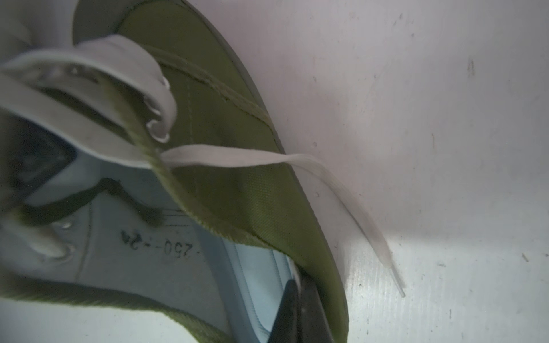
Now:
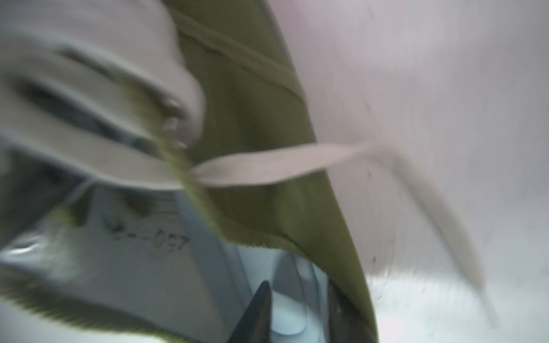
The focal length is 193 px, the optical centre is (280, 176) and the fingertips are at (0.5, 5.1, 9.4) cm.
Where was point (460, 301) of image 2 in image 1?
[386, 290]
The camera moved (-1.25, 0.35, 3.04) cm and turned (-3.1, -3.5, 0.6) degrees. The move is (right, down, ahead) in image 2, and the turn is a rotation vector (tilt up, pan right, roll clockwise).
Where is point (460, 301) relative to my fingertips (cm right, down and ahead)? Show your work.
Match in image 1: (386, 290)
Lens distortion: small
Without the rotation = (386, 290) rotated by (3.1, 3.5, -0.6) degrees = (400, 279)
Parallax in x = 400 − 460 = -60 px
Pixels from centre = 400 − 280 = 120 px
Depth = (focal length × move right − pixels from centre × move ahead) ÷ parallax = (193 × (-1.25) − 120 × 3.04) ÷ (-60) = (-241.25 − 364.8) ÷ (-60) = -606.05 ÷ (-60) = 10.1 cm
Right of the camera ≈ 9.4 cm
Down from the camera ≈ 6.1 cm
Offset = (right, down, depth) − fingertips = (9.4, 6.1, 10.1) − (0.5, 5.1, 9.4) = (8.9, 1.0, 0.7) cm
If I closed now, would that point be between the fingertips? no
